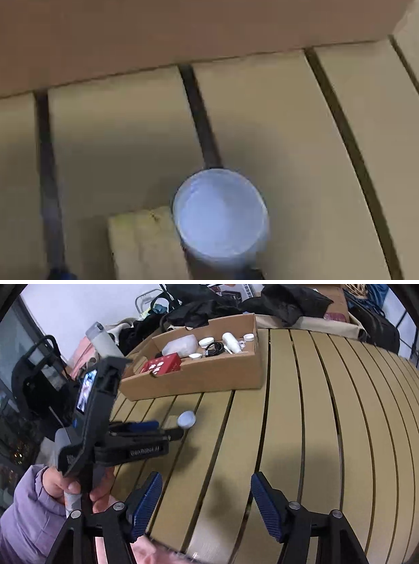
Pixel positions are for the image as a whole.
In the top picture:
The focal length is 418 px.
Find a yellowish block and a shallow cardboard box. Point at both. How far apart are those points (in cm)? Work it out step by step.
Yellowish block: pixel (152, 271), depth ~ 11.9 cm
Shallow cardboard box: pixel (51, 41), depth ~ 12.9 cm
Difference across the image ~ 7.9 cm
Depth difference = 12.9 - 11.9 = 1.0 cm
Total distance = sqrt(difference across the image**2 + depth difference**2) = sqrt(7.9**2 + 1.0**2) = 8.0 cm
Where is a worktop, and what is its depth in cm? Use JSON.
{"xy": [396, 176], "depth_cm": 15.1}
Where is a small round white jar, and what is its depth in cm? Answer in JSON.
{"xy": [220, 220], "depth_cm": 12.8}
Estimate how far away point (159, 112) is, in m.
0.154
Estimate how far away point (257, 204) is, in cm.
13.0
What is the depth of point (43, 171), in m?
0.142
